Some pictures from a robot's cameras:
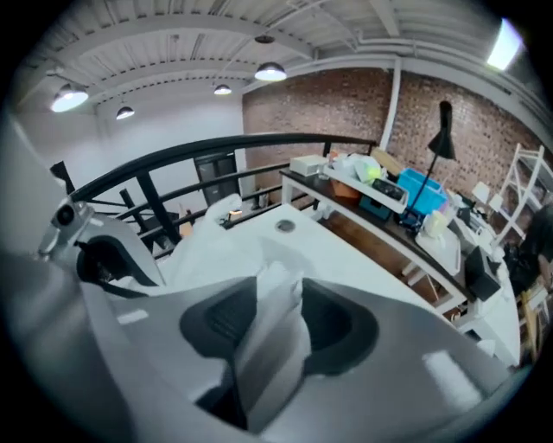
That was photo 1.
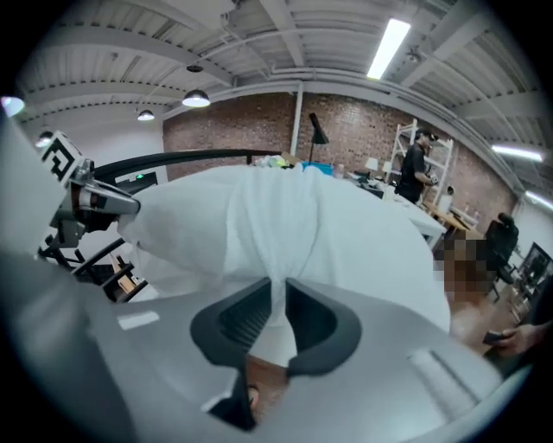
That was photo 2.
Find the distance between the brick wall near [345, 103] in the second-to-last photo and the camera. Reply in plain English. 6.3 feet or so.
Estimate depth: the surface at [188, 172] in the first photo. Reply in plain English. Approximately 15.1 feet.
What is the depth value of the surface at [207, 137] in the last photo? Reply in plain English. Looks like 11.1 feet.
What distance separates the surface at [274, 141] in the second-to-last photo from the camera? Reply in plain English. About 2.5 feet from the camera.
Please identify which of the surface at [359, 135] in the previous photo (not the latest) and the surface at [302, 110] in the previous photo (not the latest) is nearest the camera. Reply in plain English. Going with the surface at [359, 135] in the previous photo (not the latest).
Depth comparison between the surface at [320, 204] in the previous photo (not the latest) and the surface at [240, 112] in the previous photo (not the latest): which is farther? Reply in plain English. The surface at [240, 112] in the previous photo (not the latest) is farther.
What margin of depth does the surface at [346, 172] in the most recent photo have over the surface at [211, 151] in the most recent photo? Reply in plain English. Roughly 5.2 feet.
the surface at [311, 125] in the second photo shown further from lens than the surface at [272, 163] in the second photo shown Yes
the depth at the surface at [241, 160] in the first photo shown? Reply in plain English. The camera is 19.9 feet from the surface at [241, 160] in the first photo shown.
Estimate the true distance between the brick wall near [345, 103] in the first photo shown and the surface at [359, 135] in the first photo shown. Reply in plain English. Just about 2.3 feet.
